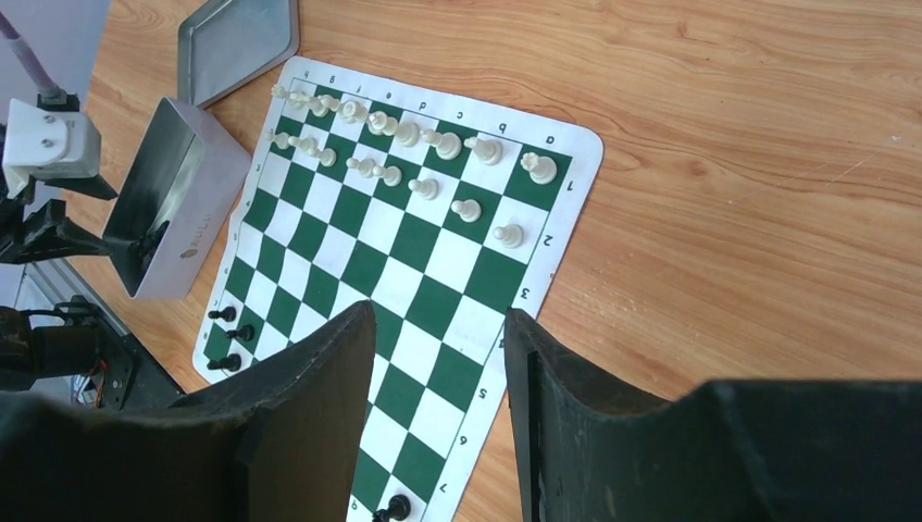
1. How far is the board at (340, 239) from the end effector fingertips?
0.264 metres
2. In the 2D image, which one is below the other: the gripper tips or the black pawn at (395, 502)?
the black pawn at (395, 502)
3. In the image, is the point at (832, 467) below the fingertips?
yes
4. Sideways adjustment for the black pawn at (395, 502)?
left 0.038 metres
